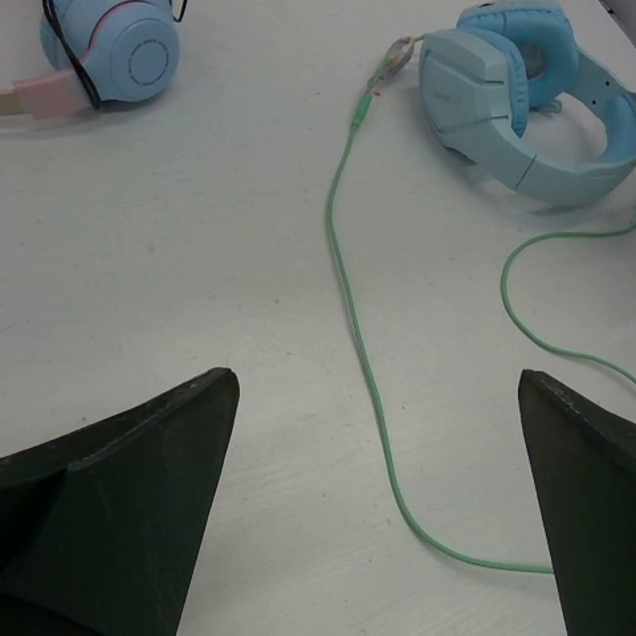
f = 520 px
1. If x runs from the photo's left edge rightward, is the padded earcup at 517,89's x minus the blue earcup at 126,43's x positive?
yes
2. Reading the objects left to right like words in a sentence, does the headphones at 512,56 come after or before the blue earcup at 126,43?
after
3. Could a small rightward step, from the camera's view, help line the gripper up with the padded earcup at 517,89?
yes
